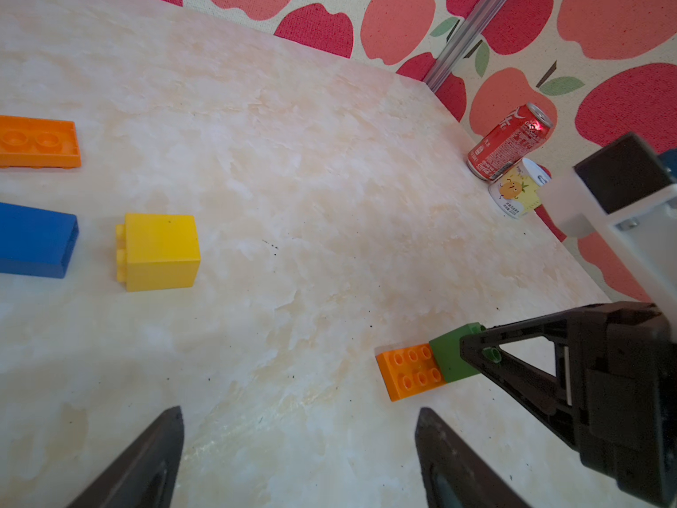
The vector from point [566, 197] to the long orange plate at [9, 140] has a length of 31.3cm.
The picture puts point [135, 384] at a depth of 14.4cm.
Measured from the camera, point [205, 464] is 14.5cm away.
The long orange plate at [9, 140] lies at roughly 15.9cm from the camera.
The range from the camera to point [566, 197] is 15.3cm.
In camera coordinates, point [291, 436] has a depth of 17.5cm.
